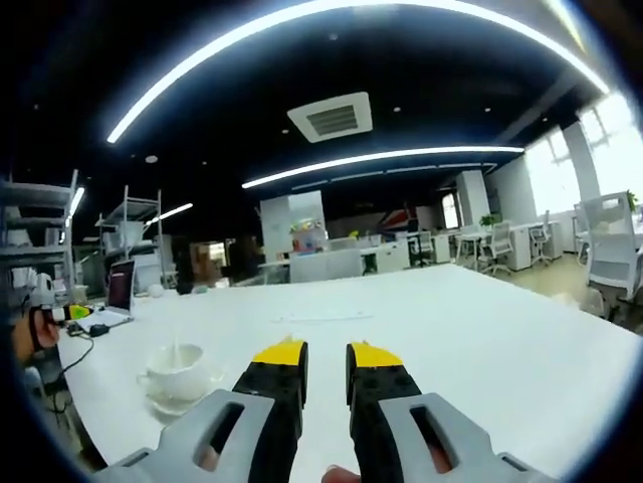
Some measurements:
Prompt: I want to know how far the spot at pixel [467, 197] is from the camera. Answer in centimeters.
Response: 478.7 centimeters

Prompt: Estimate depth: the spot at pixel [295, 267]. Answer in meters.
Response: 1.329 meters

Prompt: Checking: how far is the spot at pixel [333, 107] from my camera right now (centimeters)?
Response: 205.0 centimeters

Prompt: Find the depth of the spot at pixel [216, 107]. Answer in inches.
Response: 72.5 inches

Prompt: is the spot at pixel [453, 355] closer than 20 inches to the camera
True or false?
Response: true

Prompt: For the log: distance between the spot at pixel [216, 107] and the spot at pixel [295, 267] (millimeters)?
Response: 2096 millimeters

